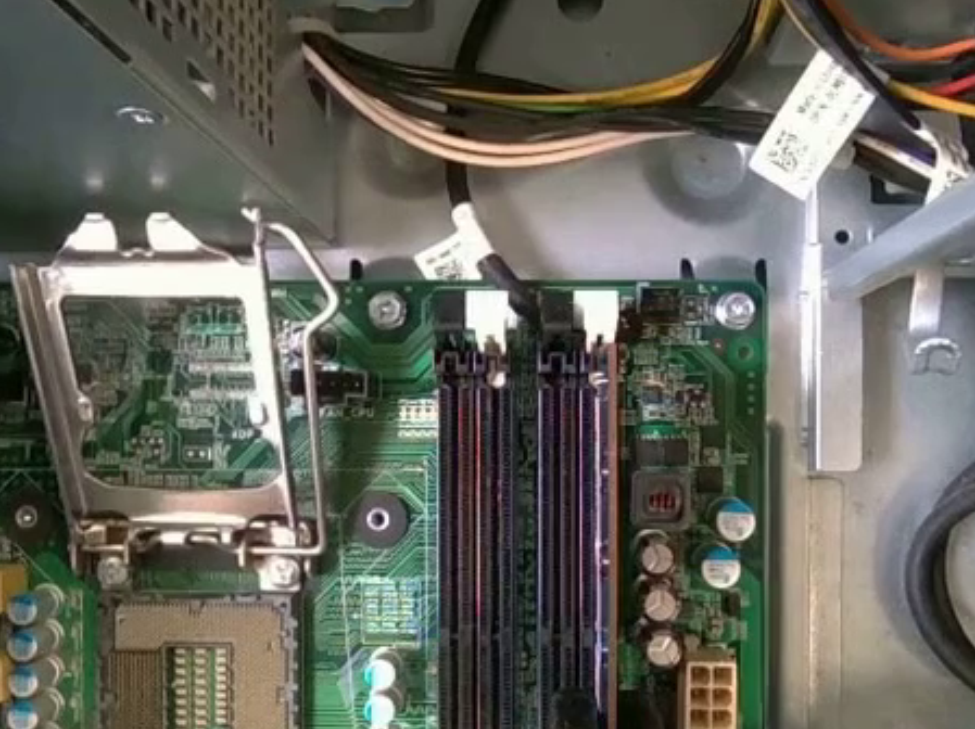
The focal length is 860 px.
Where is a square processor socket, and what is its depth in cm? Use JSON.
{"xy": [200, 671], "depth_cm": 17.9}
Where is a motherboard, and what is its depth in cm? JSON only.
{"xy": [107, 691], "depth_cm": 17.8}
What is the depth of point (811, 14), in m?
0.14
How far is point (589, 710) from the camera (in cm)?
14.9
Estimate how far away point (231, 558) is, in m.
0.18
